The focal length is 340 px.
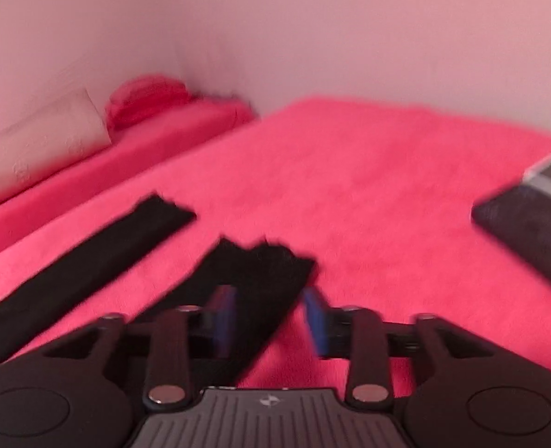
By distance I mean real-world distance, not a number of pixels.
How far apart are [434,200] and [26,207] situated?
923 millimetres

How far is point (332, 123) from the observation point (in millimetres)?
473

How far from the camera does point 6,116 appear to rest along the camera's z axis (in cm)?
111.1

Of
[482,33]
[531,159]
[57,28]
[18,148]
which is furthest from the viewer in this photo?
[57,28]

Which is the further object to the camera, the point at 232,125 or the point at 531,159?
the point at 232,125

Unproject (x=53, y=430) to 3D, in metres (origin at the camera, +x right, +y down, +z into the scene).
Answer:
(-0.036, 0.035, 0.041)

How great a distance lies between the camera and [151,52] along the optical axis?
53.51 inches

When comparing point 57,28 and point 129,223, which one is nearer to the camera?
point 129,223

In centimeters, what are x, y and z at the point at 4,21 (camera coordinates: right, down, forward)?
(-117.3, -86.4, 95.1)

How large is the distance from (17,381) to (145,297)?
0.199 m

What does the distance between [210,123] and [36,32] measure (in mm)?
999

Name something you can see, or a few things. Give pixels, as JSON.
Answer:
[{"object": "black pants", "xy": [241, 306]}]

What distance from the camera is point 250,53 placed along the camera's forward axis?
3.136 ft

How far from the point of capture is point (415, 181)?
0.284 m

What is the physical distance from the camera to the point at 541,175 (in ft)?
0.768

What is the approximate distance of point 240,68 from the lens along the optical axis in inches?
40.87

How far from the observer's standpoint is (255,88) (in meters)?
1.023

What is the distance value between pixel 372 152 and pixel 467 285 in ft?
0.679
